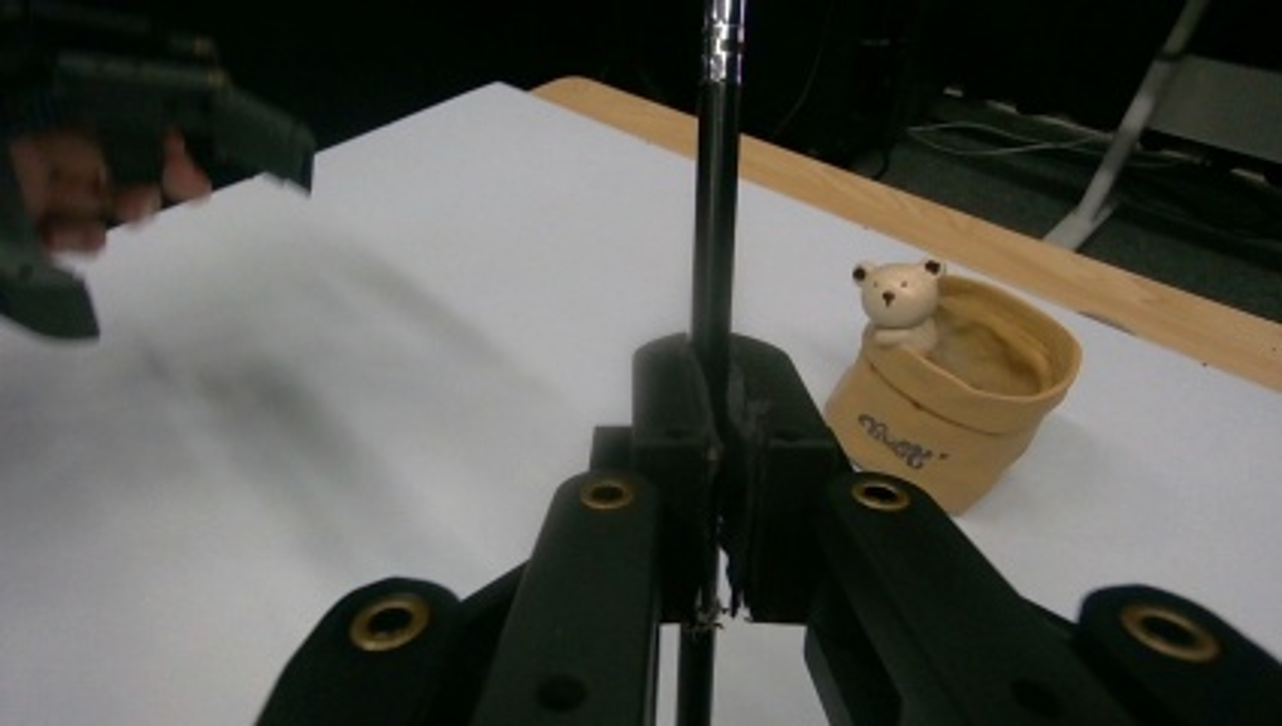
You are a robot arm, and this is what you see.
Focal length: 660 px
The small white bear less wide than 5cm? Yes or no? yes
